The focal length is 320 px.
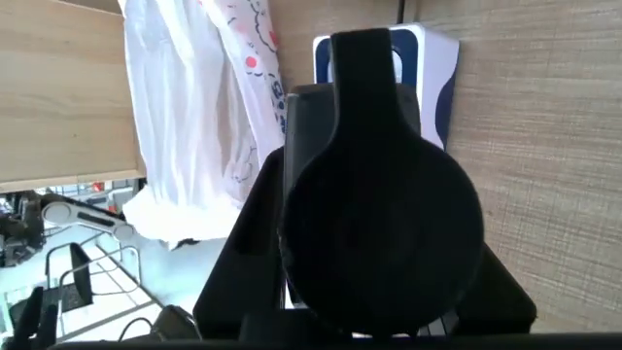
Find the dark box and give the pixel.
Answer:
(309, 124)

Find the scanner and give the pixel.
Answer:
(432, 58)

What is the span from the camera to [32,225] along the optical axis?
1.300 m

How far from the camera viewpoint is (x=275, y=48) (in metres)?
0.352

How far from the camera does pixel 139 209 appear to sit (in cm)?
37.0

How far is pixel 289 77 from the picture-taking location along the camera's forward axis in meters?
0.360
